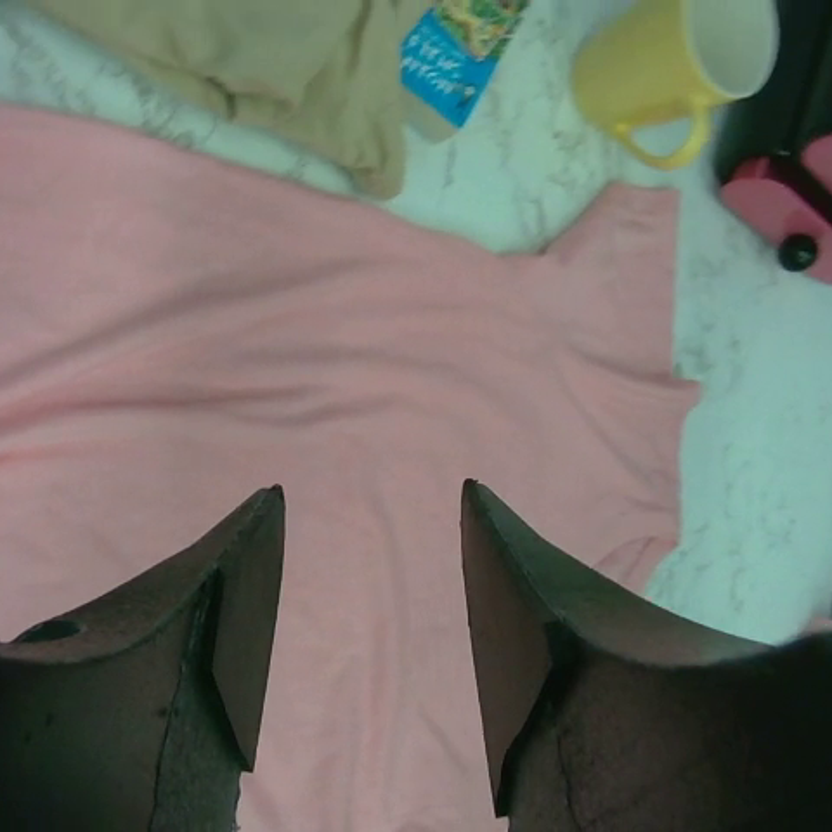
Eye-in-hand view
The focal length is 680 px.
[request] Q: lateral offset of the pink cloth at x=92, y=333 from the end effector's fingertips. [mm] No need to be exact. Don't use digits.
[reply] Left by one hundred forty millimetres.
[request] Where is the yellow mug at x=673, y=59 left-right relative to the gripper fingers, and how far? [mm] No need to be exact. Don't use digits.
[reply] Right by one hundred seventy-two millimetres.
[request] Along the tool's pointing axis, how far past the tip is the pink cloth at x=92, y=333? [mm] No need to be exact. Don't use digits.
[reply] One hundred sixty-eight millimetres.
[request] What's the remaining forward stroke to the yellow mug at x=673, y=59? [mm] No need to be exact. Don't use digits.
[reply] Three hundred twenty-four millimetres.
